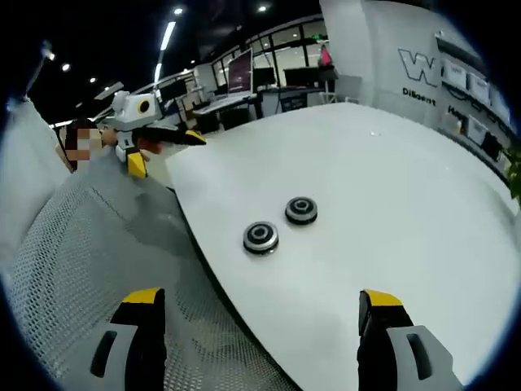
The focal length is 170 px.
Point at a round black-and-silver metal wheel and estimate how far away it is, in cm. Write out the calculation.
Position in the image: (261, 235)
Edges: (243, 238), (278, 238)
Size in pixels = 278 - 243 = 35 px
True size ≈ 3.8 cm
Depth = focal length * true size / size in pixels = 170 * 3.8 / 35 = 18.5 cm
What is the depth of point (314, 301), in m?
0.141
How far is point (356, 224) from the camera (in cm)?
19.3
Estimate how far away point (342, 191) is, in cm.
23.5
